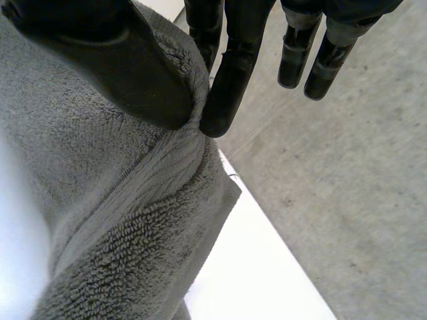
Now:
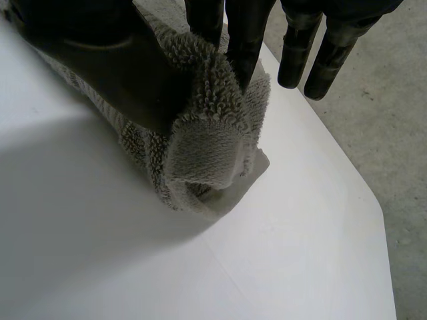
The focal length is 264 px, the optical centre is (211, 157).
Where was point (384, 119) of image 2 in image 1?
[375, 294]
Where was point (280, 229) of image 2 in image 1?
out of view
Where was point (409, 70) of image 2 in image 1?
[389, 249]
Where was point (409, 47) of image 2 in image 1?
[383, 228]
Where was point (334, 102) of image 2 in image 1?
[325, 269]
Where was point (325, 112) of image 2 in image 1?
[317, 277]
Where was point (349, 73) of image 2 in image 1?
[335, 244]
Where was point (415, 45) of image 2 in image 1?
[388, 227]
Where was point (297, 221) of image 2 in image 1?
out of view
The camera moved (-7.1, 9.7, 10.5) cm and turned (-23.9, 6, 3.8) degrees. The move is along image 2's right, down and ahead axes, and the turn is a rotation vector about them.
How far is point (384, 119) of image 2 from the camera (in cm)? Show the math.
Match in image 1: (375, 294)
Lens distortion: small
Corrected for the turn = (375, 294) rotated by (23.9, -6, -3.8) degrees = (329, 161)
Shift in x = 329 - 384 = -55 px
Pixels from centre = 329 - 211 = 118 px
Depth = (focal length * move right - pixels from centre * move ahead) / shift = (264 * (-7.1) - 118 * 10.5) / (-55) = (-1874.4 - 1239) / (-55) = -3113.4 / (-55) = 56.6 cm
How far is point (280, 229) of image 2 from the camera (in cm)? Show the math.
Match in image 1: out of view, so can't triangulate
Estimated depth ≈ 23.1 cm
